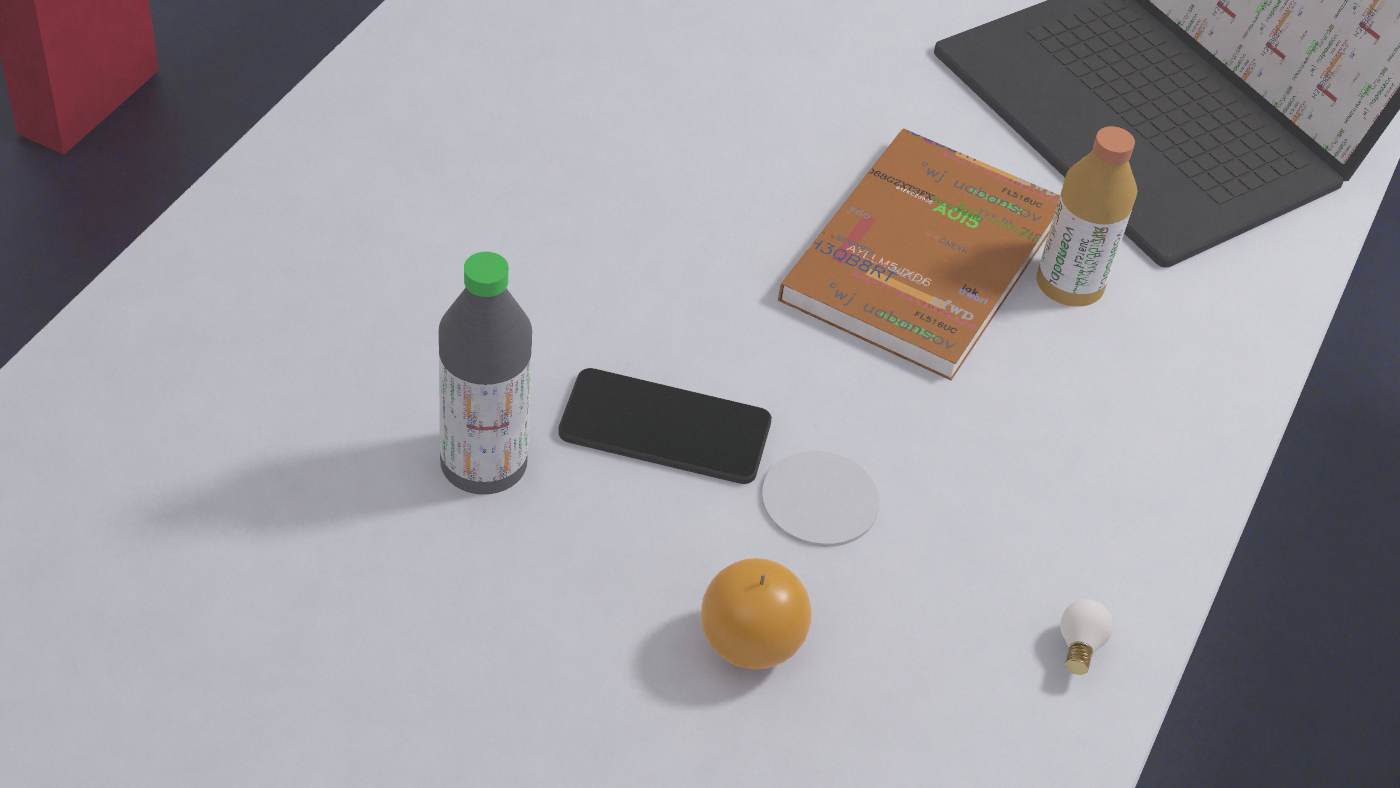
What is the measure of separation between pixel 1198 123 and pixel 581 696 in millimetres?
821

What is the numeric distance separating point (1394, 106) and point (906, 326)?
1.626ft

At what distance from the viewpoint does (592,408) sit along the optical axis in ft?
5.12

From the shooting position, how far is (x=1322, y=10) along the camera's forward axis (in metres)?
1.81

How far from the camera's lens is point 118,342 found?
157.4 cm

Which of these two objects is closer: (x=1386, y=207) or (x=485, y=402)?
(x=485, y=402)

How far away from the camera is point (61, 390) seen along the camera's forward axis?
153.8cm

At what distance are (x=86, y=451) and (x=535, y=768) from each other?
0.42m

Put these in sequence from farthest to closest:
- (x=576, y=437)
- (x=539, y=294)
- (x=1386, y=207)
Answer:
(x=1386, y=207) → (x=539, y=294) → (x=576, y=437)

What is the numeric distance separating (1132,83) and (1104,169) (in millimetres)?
303

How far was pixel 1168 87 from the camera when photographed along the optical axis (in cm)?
186.9

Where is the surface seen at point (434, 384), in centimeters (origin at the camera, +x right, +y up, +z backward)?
(-20.4, 0.7, -157.4)

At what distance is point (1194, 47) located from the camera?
1909 millimetres

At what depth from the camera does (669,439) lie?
154.8 centimetres

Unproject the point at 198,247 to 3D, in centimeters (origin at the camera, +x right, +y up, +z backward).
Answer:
(-40.3, 11.8, -164.8)

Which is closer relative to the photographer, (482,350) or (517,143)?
(482,350)

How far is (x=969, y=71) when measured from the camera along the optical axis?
186.1cm

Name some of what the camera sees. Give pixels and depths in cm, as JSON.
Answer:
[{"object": "book", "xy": [922, 253], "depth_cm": 168.7}, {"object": "laptop", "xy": [1195, 100], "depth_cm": 186.2}]
